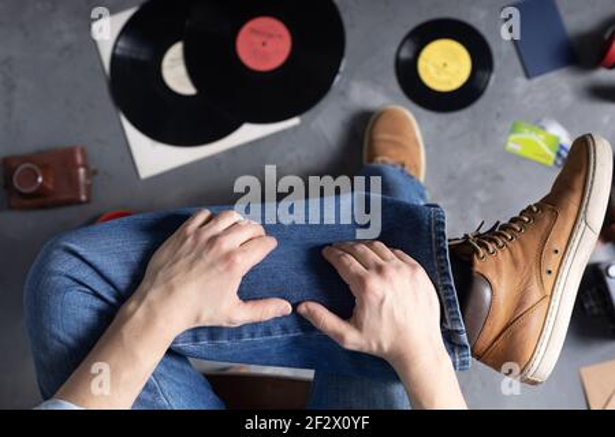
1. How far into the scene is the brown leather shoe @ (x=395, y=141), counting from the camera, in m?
1.44
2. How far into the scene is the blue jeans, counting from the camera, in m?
1.07
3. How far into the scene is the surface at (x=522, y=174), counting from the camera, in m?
1.48
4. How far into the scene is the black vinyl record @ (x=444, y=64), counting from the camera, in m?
1.47
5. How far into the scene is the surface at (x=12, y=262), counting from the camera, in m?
1.51
